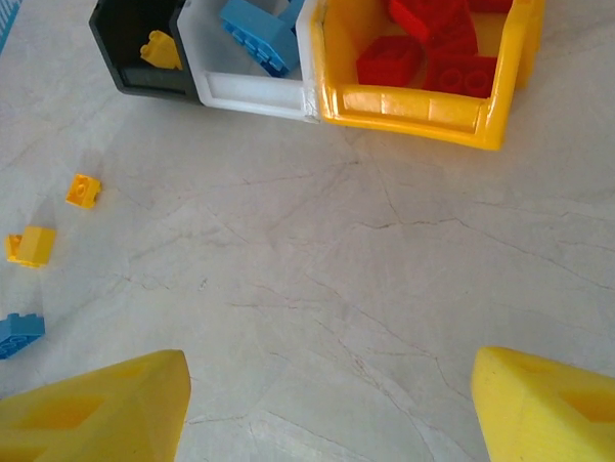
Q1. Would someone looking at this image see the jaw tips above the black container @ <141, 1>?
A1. No.

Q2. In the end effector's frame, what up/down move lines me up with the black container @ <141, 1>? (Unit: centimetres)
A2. Up: 9.0 cm.

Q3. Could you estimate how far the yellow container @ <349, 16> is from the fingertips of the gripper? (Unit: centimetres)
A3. 24.3 cm.

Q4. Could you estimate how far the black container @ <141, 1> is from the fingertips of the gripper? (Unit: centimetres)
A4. 42.0 cm.

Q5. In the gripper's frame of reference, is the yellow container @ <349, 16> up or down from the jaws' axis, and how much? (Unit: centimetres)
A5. Up: 7.5 cm.

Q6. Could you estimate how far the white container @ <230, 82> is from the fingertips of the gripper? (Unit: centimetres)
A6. 26.5 cm.

